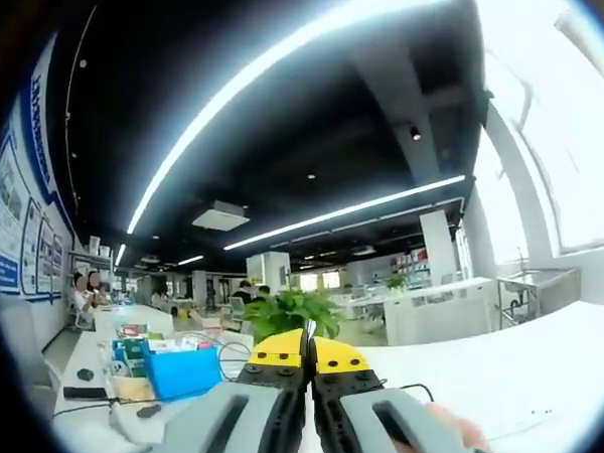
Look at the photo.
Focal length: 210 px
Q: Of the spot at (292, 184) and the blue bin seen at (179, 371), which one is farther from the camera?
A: spot at (292, 184)
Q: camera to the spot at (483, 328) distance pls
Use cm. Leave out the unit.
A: 56
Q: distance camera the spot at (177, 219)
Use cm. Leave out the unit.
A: 409
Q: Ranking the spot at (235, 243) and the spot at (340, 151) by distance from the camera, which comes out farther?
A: spot at (235, 243)
